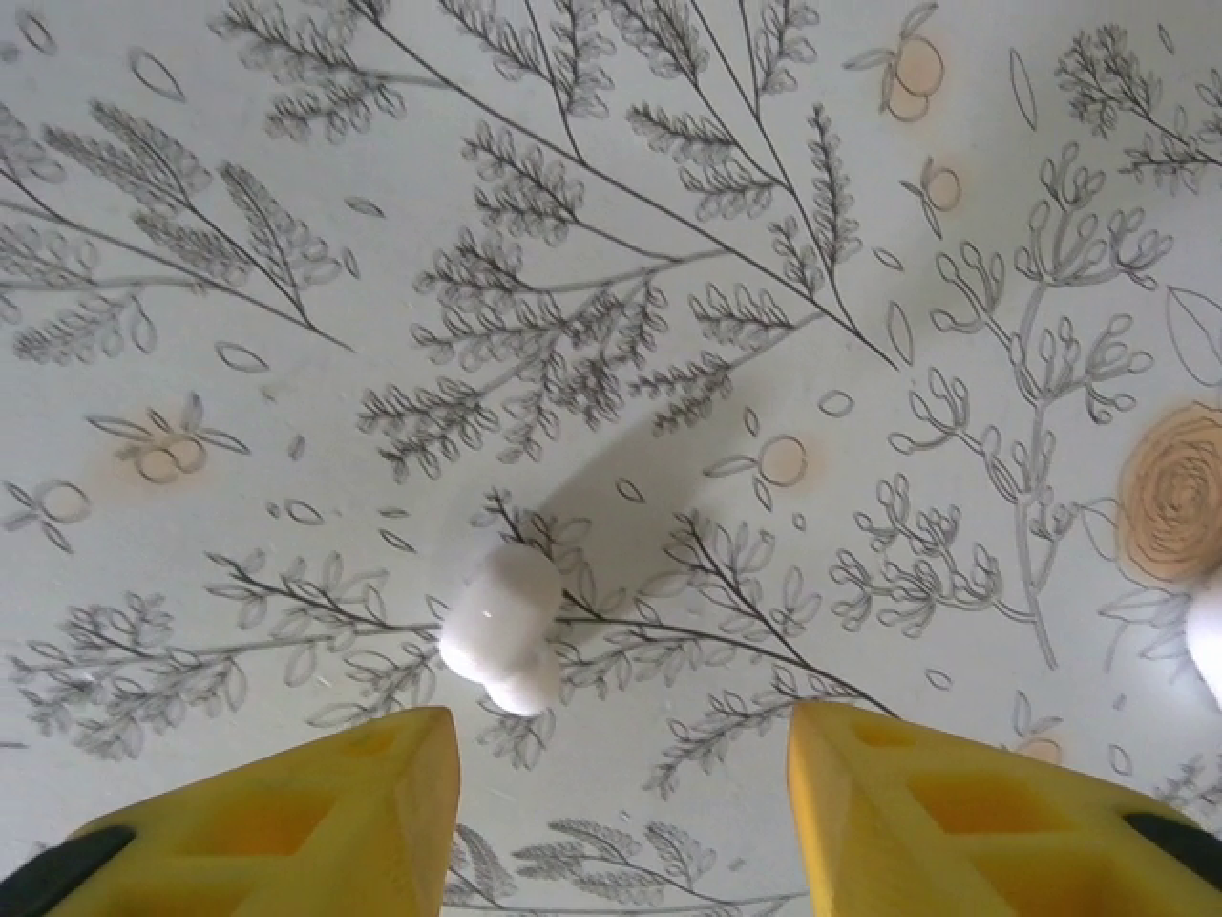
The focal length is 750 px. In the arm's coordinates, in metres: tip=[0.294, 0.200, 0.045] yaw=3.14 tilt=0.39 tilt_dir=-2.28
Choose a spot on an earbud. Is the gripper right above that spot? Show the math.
Earbud: at (493, 635)
Spot straight below the gripper: (571, 644)
Error right in the picture ≈ -0.014 m
Error up in the picture ≈ 0.005 m
Picture right, in the arm's axes = (cos(yaw), sin(yaw)) = (cos(3.14), sin(3.14)) = (-1.000, 0.002)
Picture up, in the arm's axes = (-sin(yaw), cos(yaw)) = (-0.002, -1.000)
Move = error right × picture right + error up × picture up = -0.014 × (-1.000, 0.002) + 0.005 × (-0.002, -1.000) = (0.014, -0.005) m
New position = tip + move = (0.294, 0.200) + (0.014, -0.005) = (0.308, 0.195) m
Distance to move = √(0.014² + (-0.005)²) = 0.015 m
Lined up (within 0.02 m)? 0.015 < 0.02, so yes
